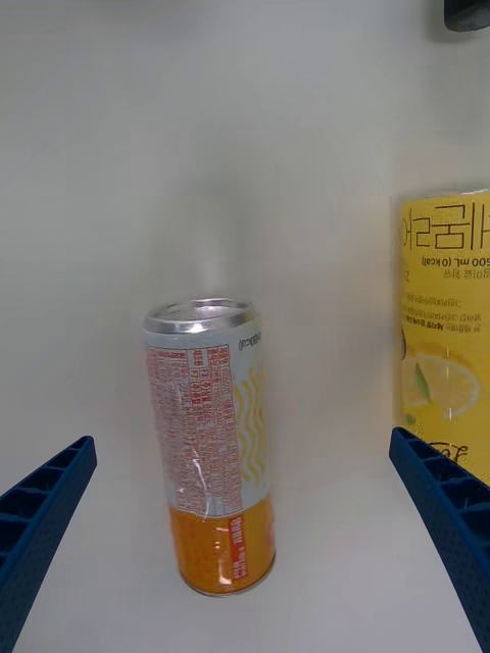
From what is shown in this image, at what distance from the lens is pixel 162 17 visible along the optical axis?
16.9 cm

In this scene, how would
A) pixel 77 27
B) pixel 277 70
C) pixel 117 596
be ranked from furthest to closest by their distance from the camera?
1. pixel 117 596
2. pixel 277 70
3. pixel 77 27

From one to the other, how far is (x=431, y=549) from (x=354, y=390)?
0.16 m

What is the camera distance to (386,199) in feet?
0.72

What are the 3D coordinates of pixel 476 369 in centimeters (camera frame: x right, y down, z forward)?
(11.0, 2.0, 18.8)

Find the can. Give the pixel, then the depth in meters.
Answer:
(208, 448), 0.165 meters

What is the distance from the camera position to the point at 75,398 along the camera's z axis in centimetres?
19.7

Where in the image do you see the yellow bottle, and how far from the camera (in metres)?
(445,317), 0.189 metres

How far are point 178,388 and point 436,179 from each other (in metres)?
0.18

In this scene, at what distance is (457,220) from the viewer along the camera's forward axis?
174 mm

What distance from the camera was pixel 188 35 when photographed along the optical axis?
0.568 feet

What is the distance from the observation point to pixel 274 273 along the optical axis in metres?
0.21

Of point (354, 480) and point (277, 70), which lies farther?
point (354, 480)

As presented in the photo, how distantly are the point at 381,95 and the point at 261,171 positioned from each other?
76mm

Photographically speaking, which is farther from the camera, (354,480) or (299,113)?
(354,480)

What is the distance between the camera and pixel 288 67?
7.40 inches

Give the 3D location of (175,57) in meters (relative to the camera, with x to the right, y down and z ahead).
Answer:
(-0.030, -0.118, 0.174)

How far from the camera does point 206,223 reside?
0.19 metres

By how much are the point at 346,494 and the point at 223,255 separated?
17.5cm
